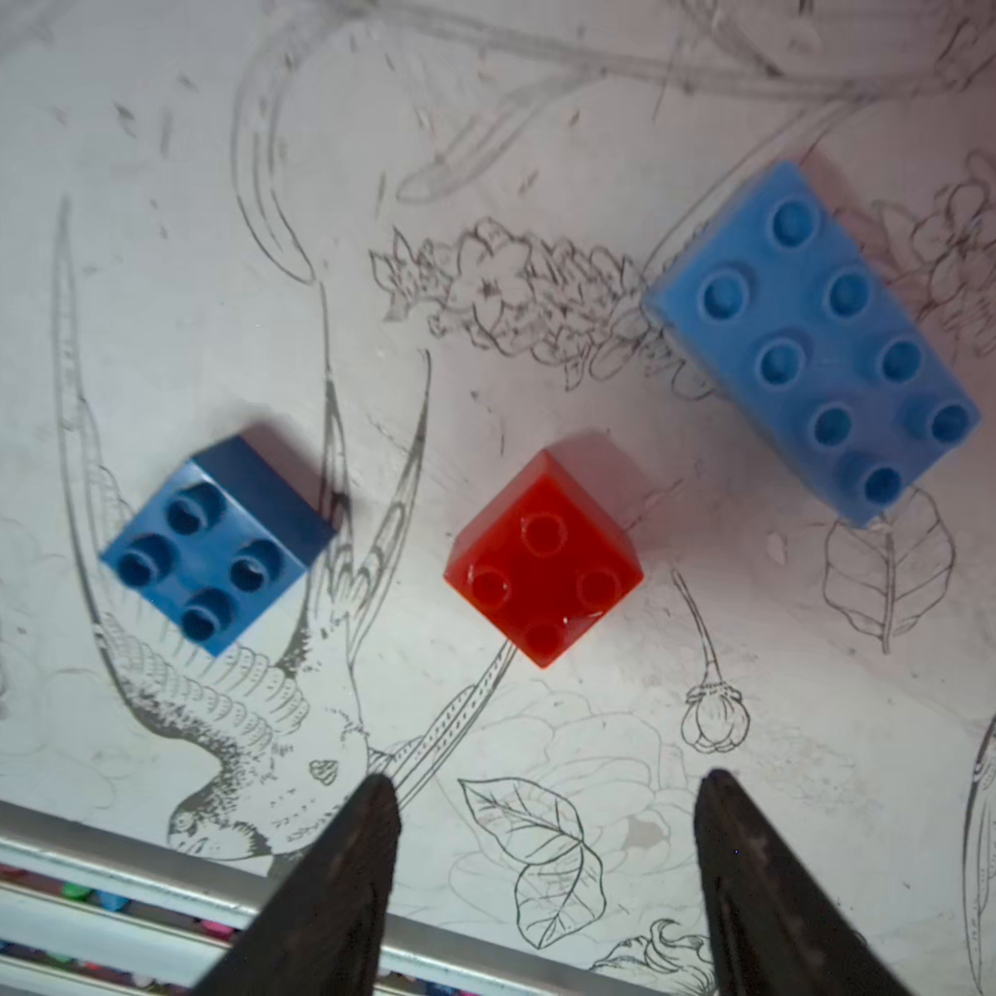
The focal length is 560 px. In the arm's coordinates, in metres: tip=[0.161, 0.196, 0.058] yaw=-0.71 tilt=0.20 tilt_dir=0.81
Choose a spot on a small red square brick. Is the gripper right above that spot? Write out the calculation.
Small red square brick: at (541, 568)
Where the gripper would land: (550, 682)
Offset right in the image ≈ -0.002 m
Offset up in the image ≈ 0.027 m
Image right, in the arm's axes = (cos(yaw), sin(yaw)) = (cos(-0.71), sin(-0.71)) = (0.758, -0.652)
Image up, in the arm's axes = (-sin(yaw), cos(yaw)) = (0.652, 0.758)
Move = offset right × image right + offset up × image up = -0.002 × (0.758, -0.652) + 0.027 × (0.652, 0.758) = (0.016, 0.022) m
New position = tip + move = (0.161, 0.196) + (0.016, 0.022) = (0.177, 0.218) m
Length of the move = √(0.016² + 0.022²) = 0.027 m
Lined up (within 0.02 m)? 0.027 ≥ 0.02, so no
